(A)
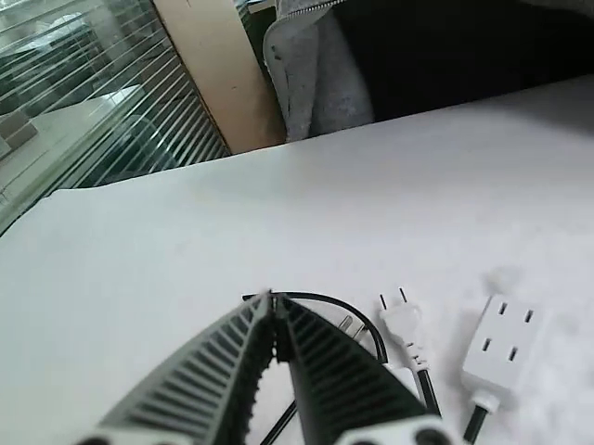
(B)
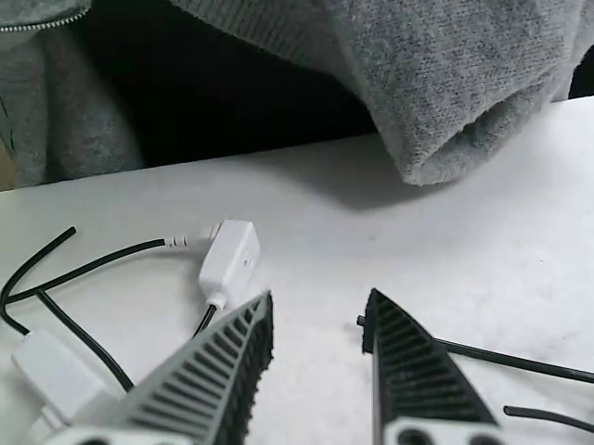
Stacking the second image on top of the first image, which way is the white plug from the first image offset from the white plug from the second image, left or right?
right
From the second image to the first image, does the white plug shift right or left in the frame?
right
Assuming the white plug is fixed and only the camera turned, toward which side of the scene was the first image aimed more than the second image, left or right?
left
